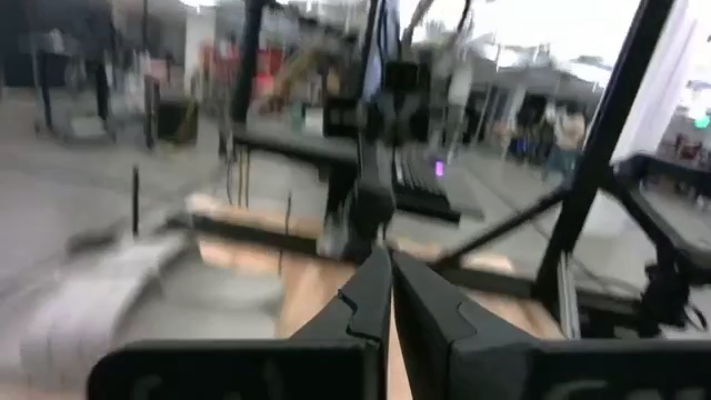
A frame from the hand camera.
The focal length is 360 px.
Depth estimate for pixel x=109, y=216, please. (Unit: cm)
That's 253.8 centimeters.
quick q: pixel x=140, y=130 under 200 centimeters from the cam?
no
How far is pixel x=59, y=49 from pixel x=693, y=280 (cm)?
That's roughly 529.8 centimeters.
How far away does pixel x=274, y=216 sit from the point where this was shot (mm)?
Close to 800 millimeters.
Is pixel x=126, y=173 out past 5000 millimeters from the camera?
no
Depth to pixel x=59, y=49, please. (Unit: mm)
It's 3841 millimeters away.
